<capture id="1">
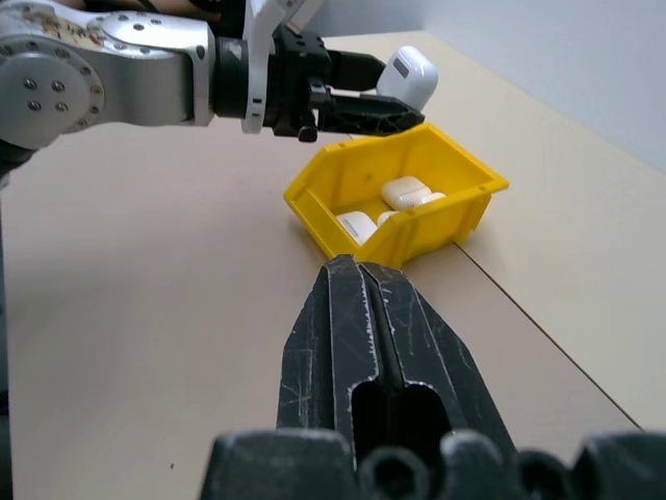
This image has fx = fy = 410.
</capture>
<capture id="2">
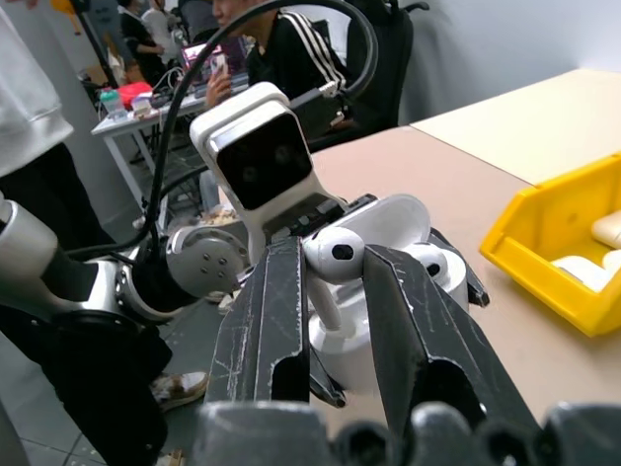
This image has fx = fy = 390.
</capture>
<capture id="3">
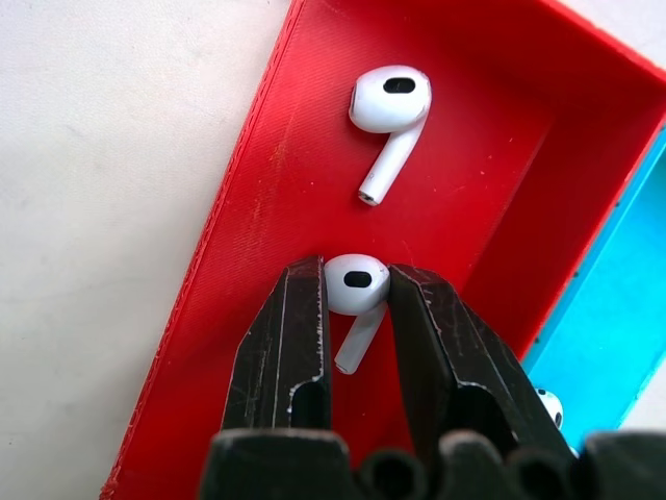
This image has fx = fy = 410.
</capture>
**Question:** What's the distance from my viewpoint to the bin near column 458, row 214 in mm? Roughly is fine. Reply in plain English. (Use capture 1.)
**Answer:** The bin near column 458, row 214 sits 377 mm from the camera.

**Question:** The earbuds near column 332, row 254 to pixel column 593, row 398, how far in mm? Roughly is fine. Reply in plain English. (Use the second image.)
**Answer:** Pixel column 593, row 398 lies at a distance from the earbuds near column 332, row 254 of about 255 mm.

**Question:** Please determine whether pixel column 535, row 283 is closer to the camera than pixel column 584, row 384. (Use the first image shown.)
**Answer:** No

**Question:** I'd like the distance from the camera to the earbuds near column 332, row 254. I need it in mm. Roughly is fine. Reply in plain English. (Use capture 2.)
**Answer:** The earbuds near column 332, row 254 lie at roughly 98 mm from the camera.

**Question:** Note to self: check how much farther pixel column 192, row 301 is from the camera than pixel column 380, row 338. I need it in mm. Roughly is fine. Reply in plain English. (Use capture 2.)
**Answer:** From the viewpoint, pixel column 192, row 301 is farther than pixel column 380, row 338 by approximately 231 mm.

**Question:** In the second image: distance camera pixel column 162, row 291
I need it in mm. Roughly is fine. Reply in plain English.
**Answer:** In camera coordinates, pixel column 162, row 291 has a depth of 301 mm.

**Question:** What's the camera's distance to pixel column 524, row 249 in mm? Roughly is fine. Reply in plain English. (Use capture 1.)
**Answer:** Looking through the camera, pixel column 524, row 249 is about 423 mm away.

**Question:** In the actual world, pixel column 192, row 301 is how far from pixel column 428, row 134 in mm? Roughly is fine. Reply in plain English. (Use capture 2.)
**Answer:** Between pixel column 192, row 301 and pixel column 428, row 134, the distance is 544 mm.

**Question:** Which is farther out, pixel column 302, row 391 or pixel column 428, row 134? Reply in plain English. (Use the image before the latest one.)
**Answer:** Comparing pixel column 302, row 391 with pixel column 428, row 134, the object at greater depth is pixel column 428, row 134.

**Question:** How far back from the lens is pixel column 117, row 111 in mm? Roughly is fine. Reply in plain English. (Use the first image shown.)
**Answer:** The range from the camera to pixel column 117, row 111 is 233 mm.

